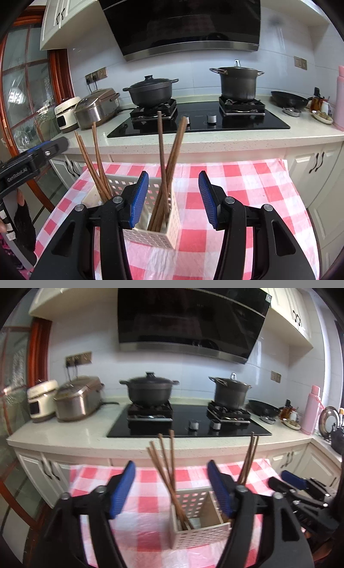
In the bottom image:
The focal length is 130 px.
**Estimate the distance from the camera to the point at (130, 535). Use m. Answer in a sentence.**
The point at (130, 535) lies at roughly 0.232 metres from the camera.

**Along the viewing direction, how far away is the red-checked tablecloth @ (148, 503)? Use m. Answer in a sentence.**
From the lens, the red-checked tablecloth @ (148, 503) is about 0.332 metres away.

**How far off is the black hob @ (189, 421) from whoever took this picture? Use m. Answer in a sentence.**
The black hob @ (189, 421) appears at a camera distance of 0.549 metres.

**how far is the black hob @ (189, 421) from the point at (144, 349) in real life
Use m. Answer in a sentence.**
The distance separating the point at (144, 349) and the black hob @ (189, 421) is roughly 0.567 metres.

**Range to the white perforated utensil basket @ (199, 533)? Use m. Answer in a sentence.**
Relative to the camera, the white perforated utensil basket @ (199, 533) sits at a depth of 0.160 metres.

